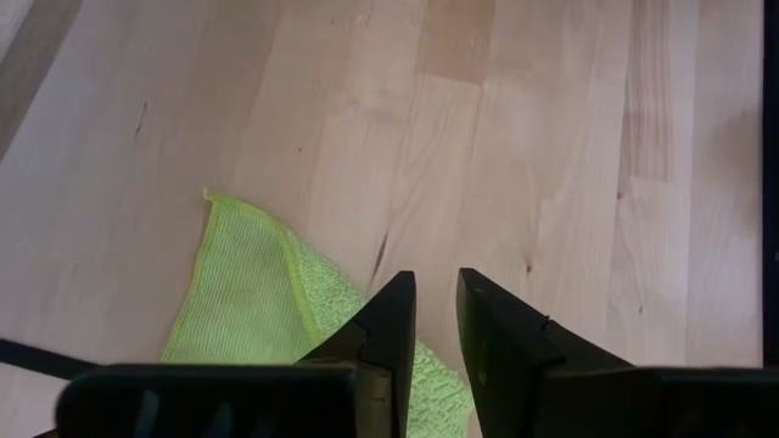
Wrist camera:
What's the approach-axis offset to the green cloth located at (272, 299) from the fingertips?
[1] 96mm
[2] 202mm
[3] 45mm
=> [1]
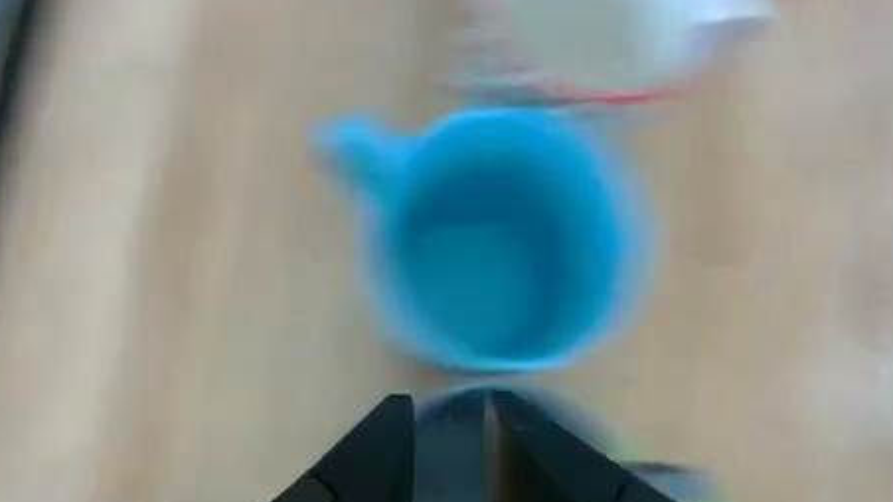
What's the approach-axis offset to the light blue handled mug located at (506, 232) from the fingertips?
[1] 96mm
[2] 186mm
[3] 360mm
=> [2]
